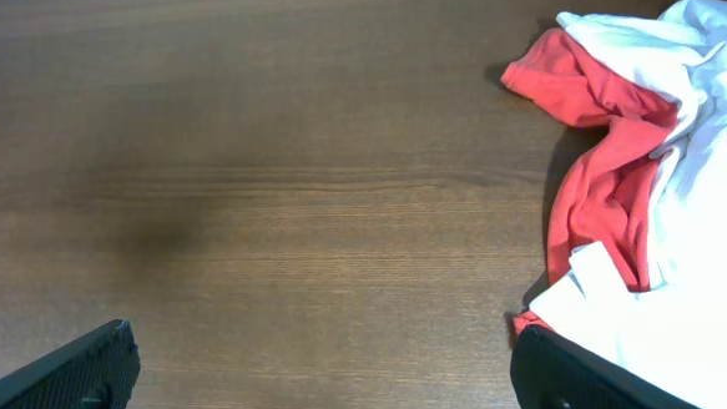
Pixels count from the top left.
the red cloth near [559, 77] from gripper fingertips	43.9 cm
